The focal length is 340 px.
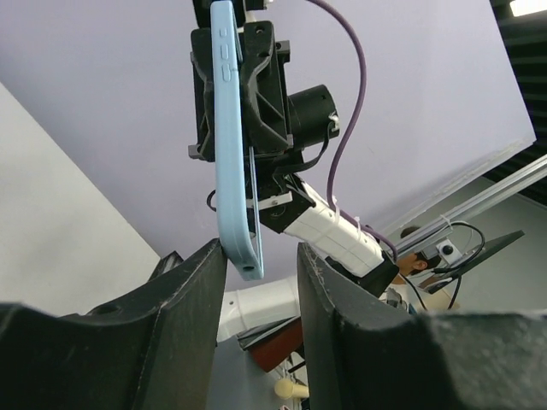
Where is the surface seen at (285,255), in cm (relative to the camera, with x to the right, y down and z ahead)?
(3.7, 12.2, 87.5)

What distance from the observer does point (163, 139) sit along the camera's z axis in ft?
2.452

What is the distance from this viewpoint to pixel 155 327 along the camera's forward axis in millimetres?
64

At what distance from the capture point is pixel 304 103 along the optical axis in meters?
0.328

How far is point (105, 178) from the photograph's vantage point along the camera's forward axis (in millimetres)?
762

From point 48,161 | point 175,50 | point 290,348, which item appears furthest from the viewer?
point 290,348

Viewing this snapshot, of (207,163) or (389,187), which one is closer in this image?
(207,163)

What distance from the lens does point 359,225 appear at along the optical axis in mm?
482

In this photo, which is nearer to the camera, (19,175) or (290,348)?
(19,175)

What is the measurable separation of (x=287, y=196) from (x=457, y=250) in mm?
599

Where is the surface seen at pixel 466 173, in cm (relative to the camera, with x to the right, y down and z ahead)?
(50.6, -9.1, 86.6)

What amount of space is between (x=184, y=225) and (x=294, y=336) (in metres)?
0.406

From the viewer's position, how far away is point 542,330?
32 millimetres

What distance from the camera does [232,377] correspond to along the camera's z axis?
76.0 centimetres

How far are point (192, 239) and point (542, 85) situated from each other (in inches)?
112.72

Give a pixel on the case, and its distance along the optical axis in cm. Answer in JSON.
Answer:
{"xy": [232, 146], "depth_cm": 14.6}

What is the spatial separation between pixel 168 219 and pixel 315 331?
2.542ft

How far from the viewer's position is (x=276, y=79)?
25.2 centimetres
